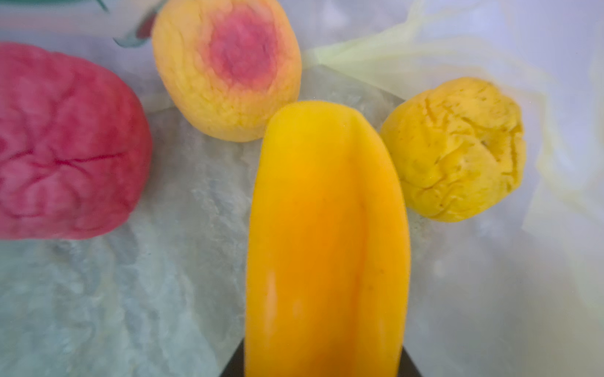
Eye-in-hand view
Which of the spot at pixel (x=243, y=225) and the spot at pixel (x=72, y=65) is at the greater distance from the camera?
[A] the spot at pixel (x=243, y=225) [B] the spot at pixel (x=72, y=65)
Answer: [A] the spot at pixel (x=243, y=225)
Give me the range from the camera to the spot at pixel (x=205, y=234).
[A] 22.0 cm [B] 34.9 cm [C] 13.8 cm
Answer: [C] 13.8 cm
Distance of the spot at pixel (x=301, y=0) from the lens?
[A] 16.0 cm [B] 9.5 cm
Answer: [A] 16.0 cm
Which is further off, the spot at pixel (x=483, y=144) or the spot at pixel (x=175, y=370)?
[A] the spot at pixel (x=175, y=370) [B] the spot at pixel (x=483, y=144)
Answer: [A] the spot at pixel (x=175, y=370)
The spot at pixel (x=301, y=0) to the spot at pixel (x=483, y=144), how far?
[A] 33.0 cm [B] 13.9 cm [C] 50.9 cm [D] 21.4 cm
Answer: [B] 13.9 cm
